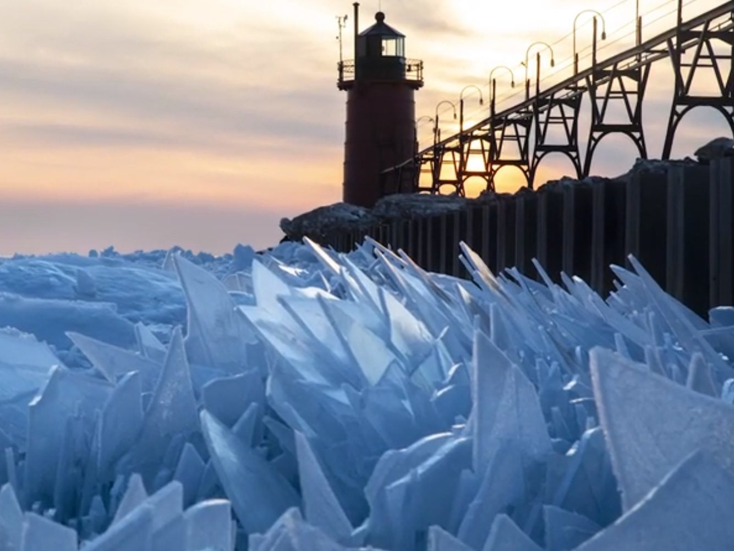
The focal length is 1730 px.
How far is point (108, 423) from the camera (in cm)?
408.0
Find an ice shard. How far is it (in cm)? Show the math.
Pixel: (503, 407)
Edges: (480, 332), (527, 457)
Size in pixels = √((527 - 480)² + (457 - 332)²) = 134 px
Actual size ≈ 29.4 cm
Depth = focal length × actual size / size in pixels = 1730 × 29.4 / 134 = 379.6 cm
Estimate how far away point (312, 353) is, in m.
4.38
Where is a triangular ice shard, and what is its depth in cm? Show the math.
Pixel: (166, 410)
Edges: (148, 483), (181, 335)
Size in pixels = √((181 - 148)² + (483 - 335)²) = 152 px
Actual size ≈ 36.0 cm
Depth = focal length × actual size / size in pixels = 1730 × 36.0 / 152 = 409.7 cm
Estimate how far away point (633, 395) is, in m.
3.50
